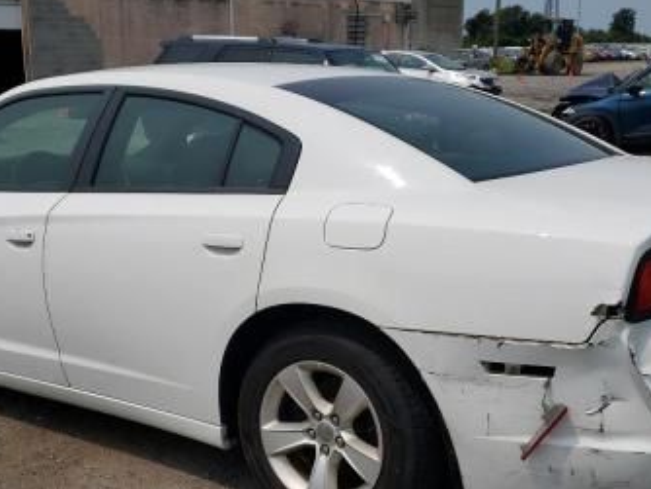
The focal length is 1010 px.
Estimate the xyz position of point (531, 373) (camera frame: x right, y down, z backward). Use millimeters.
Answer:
(572, 360, -2849)

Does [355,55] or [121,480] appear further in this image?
[355,55]

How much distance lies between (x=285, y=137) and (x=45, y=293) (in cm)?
117

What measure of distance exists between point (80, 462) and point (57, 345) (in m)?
0.49

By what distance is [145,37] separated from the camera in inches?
1214

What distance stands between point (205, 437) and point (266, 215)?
852mm

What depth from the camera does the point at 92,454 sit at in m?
4.02

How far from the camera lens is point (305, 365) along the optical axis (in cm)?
322

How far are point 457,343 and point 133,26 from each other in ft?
95.0

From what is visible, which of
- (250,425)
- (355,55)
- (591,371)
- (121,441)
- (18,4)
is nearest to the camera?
(591,371)

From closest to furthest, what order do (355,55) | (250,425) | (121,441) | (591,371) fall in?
(591,371)
(250,425)
(121,441)
(355,55)

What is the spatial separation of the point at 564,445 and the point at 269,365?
3.19 feet

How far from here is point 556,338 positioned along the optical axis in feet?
9.13

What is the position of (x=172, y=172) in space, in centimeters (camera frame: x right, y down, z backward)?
(-55, -26, -364)

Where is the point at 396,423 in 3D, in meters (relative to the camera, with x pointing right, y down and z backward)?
(0.21, 0.54, -3.04)

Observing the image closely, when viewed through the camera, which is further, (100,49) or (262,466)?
(100,49)

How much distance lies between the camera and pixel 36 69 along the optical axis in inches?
1086

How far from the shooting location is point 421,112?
12.2 ft

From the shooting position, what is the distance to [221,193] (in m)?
3.46

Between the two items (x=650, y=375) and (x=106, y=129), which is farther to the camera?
(x=106, y=129)

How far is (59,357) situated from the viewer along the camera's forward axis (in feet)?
12.7

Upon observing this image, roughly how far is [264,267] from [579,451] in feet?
3.64

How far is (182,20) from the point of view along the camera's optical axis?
105 feet
